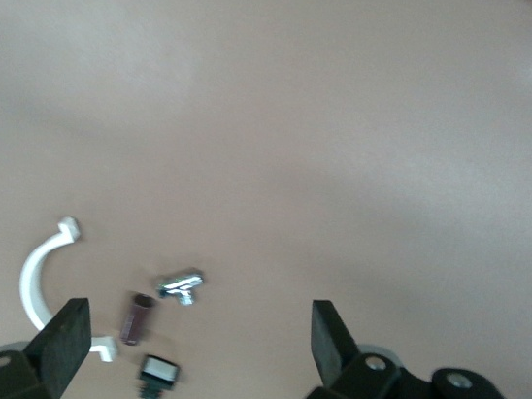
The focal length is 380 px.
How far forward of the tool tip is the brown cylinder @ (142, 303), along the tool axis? about 31.1 cm
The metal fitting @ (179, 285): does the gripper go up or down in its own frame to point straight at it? down
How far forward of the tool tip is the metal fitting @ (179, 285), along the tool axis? about 30.8 cm
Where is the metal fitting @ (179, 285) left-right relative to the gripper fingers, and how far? left: 4.8 cm
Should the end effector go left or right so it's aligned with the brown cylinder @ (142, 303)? left
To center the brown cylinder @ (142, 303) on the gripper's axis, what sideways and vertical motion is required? left: 9.7 cm, then down: 12.6 cm
